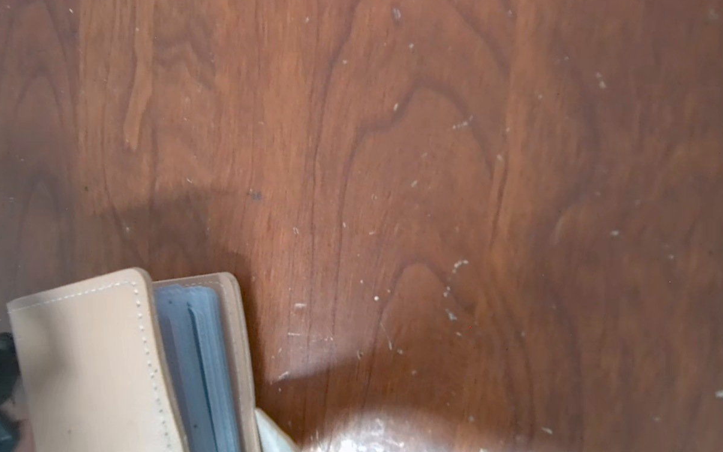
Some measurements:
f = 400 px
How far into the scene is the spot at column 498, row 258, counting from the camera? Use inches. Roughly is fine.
Looks like 4 in.
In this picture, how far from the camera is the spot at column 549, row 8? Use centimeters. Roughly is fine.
The depth is 11 cm.
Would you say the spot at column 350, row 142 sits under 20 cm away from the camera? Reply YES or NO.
YES
